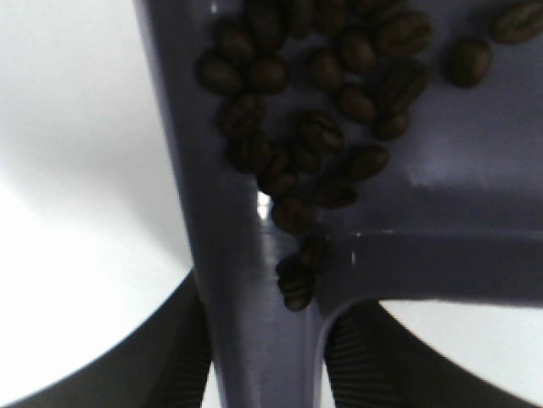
the spot at pixel (215, 312) observed depth (m): 0.119
the coffee beans located at (314, 127) distance from viewpoint (m): 0.105
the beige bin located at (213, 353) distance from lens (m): Not visible
pixel of the blue-grey dustpan: (441, 195)
